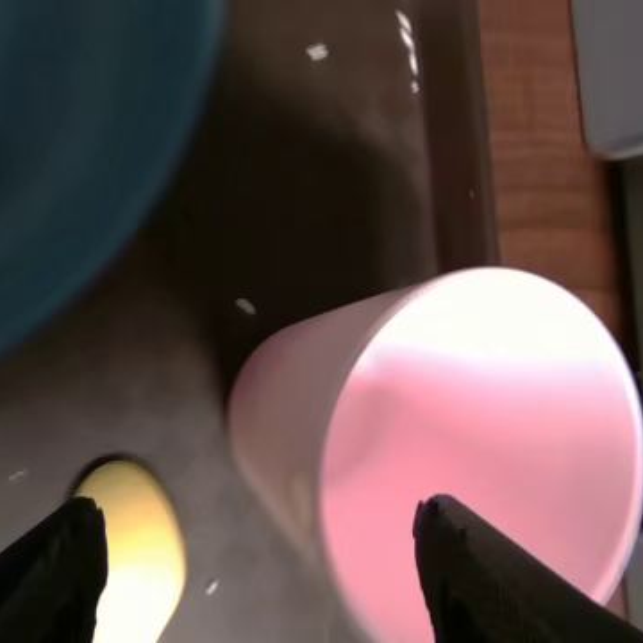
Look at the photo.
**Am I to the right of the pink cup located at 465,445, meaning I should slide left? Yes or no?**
no

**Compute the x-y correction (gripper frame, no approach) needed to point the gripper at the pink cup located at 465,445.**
right by 56 millimeters; down by 23 millimeters

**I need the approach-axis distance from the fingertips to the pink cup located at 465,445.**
~51 millimeters

